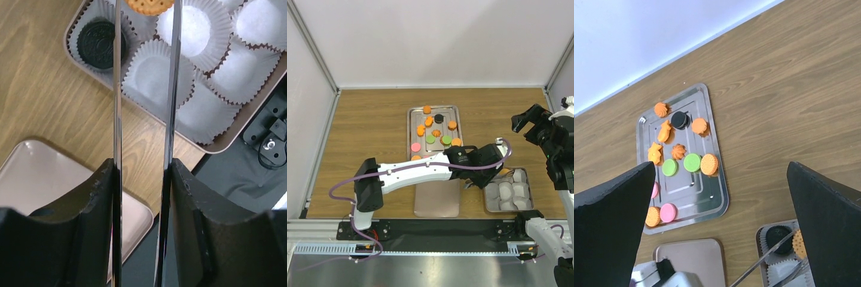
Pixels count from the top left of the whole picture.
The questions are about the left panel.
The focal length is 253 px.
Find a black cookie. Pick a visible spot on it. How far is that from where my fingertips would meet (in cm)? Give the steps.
Where the fingertips would meet: at (142, 164), depth ≈ 14.9 cm
Black cookie: at (96, 42), depth ≈ 24.8 cm
Forward = object depth - fingertip depth = 24.8 - 14.9 = 9.9 cm
Right of the fingertips ≈ -4.7 cm
Down from the fingertips ≈ -10.8 cm
Distance = √(forward² + right² + down²) = √(9.9² + (-4.7)² + (-10.8)²) = 15.4 cm
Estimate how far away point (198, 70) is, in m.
0.26
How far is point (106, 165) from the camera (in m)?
0.13
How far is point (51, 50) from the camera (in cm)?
26.2
